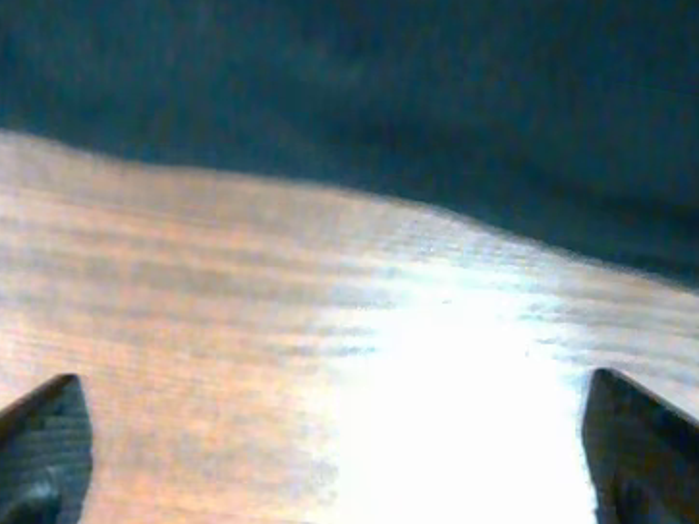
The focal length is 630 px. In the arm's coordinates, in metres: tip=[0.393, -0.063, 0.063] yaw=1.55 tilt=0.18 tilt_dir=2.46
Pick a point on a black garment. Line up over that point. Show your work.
Black garment: at (595, 39)
Going straight down, the gripper lands at: (306, 228)
Error right in the image ≈ 0.070 m
Error up in the image ≈ 0.048 m
Image right, in the arm's axes = (cos(yaw), sin(yaw)) = (cos(1.55), sin(1.55)) = (0.021, 1.000)
Image up, in the arm's axes = (-sin(yaw), cos(yaw)) = (-1.000, 0.021)
Move = error right * image right + error up * image up = 0.070 * (0.021, 1.000) + 0.048 * (-1.000, 0.021) = (-0.047, 0.071) m
New position = tip + move = (0.393, -0.063) + (-0.047, 0.071) = (0.346, 0.008) m
Distance to move = sqrt((-0.047)^2 + 0.071^2) = 0.085 m
Lined up already (within 0.02 m)? 0.085 >= 0.02, so no
